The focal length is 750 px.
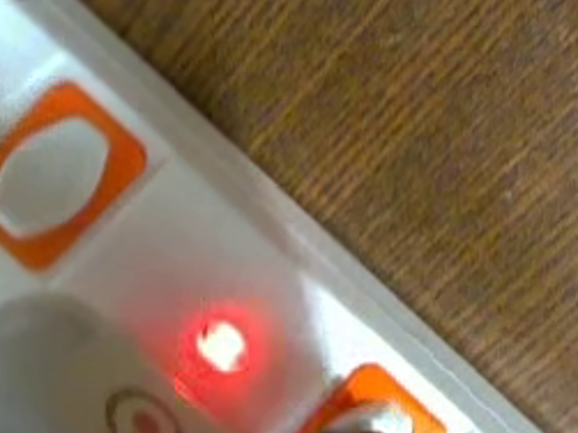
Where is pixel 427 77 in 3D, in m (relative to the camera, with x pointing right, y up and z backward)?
(0.021, 0.021, -0.111)

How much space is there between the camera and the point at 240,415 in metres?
0.103

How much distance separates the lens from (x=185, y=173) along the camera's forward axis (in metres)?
0.099

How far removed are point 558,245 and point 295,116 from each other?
45 mm

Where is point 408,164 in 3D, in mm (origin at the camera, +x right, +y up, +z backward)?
(19, 8, -115)

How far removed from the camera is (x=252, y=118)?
11.9 cm

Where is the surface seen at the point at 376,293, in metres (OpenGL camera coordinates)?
(0.013, -0.012, -0.112)

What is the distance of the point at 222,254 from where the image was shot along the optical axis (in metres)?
0.100

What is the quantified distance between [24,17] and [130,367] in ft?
0.154

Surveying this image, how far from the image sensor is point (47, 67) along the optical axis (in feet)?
0.325

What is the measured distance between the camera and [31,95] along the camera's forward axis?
10.0cm

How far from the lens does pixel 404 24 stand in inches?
4.33

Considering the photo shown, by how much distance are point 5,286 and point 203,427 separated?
0.034m

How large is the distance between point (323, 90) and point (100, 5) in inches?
1.49

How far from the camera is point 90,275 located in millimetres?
102

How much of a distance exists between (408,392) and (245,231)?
31 millimetres

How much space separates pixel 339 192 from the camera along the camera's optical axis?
11.8cm
